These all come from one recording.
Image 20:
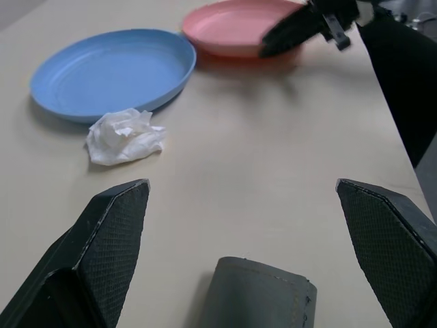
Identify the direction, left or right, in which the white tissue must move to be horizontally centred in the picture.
right
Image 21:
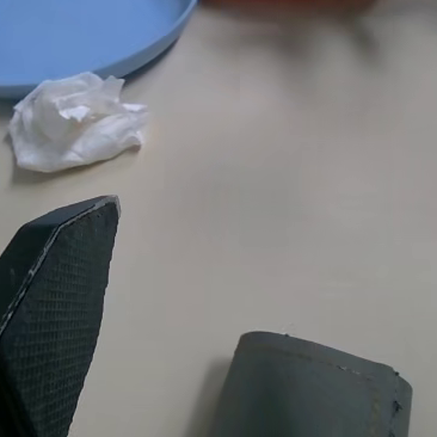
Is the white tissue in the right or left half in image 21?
left
